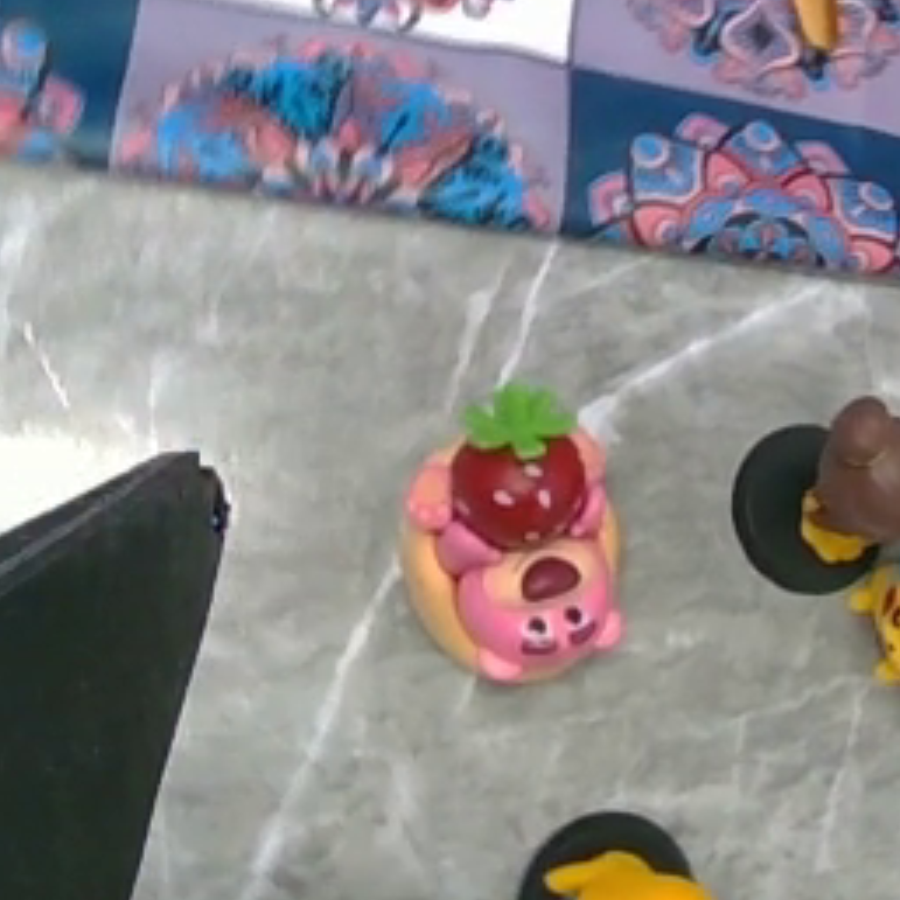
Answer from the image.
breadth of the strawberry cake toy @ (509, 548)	5.1 centimeters
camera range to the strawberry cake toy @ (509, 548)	31.5 centimeters
